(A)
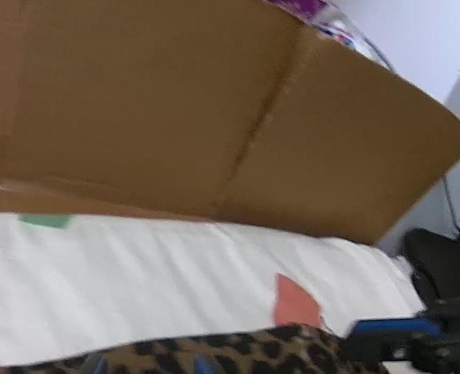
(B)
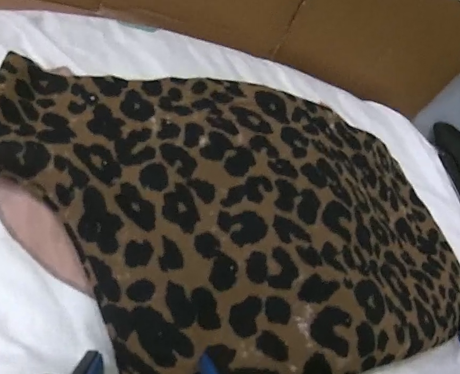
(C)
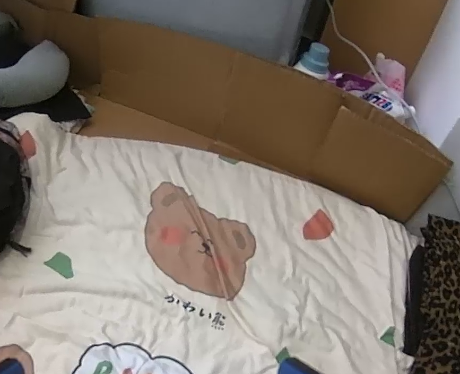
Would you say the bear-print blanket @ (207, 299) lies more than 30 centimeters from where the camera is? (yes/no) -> Yes.
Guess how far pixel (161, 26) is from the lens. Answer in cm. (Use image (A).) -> 27.6
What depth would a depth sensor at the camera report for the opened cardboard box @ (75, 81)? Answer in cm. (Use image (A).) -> 28.2
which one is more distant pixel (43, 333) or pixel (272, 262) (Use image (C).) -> pixel (272, 262)
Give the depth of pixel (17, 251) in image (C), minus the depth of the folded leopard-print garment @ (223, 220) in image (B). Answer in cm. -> 34.4
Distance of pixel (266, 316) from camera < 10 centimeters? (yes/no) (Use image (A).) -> No.
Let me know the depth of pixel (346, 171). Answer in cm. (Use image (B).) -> 26.1
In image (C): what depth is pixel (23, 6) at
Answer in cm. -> 69.0
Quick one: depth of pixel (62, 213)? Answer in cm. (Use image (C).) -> 60.2
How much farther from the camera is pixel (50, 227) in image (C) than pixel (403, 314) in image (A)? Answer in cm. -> 22.3
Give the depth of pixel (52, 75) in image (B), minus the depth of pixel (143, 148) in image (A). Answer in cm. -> -10.2
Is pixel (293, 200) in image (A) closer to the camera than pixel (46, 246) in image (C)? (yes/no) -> Yes.
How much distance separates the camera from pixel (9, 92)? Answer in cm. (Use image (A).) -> 26.9
